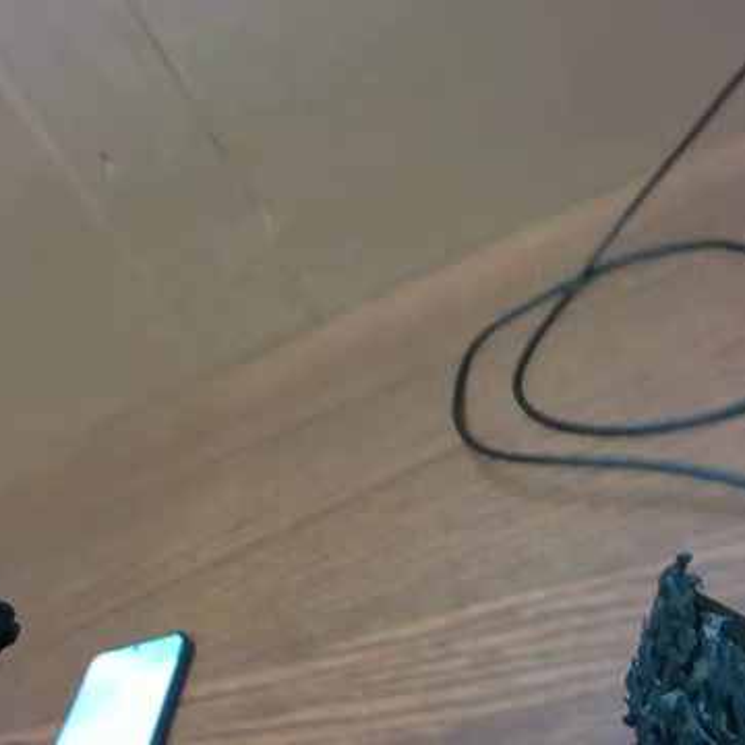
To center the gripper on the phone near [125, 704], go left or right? left
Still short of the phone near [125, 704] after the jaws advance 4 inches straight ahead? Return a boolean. true
